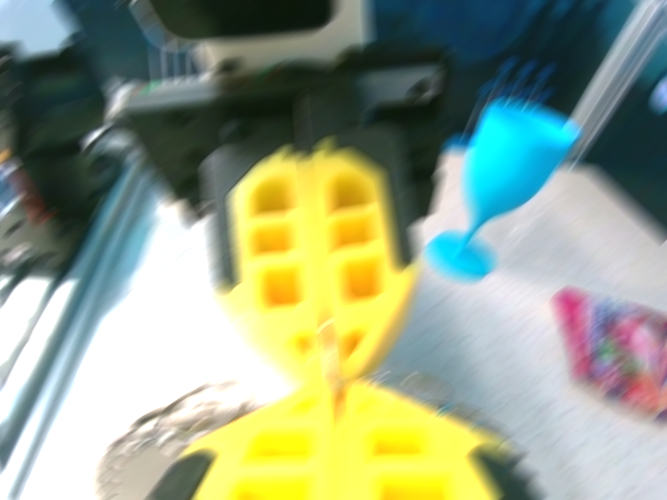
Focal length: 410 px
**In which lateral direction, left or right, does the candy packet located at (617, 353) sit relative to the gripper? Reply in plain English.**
Right, no doubt.

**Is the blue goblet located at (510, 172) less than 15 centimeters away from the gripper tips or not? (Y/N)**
N

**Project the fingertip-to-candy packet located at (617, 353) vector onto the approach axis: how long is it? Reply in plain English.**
Around 22.2 centimeters to go.

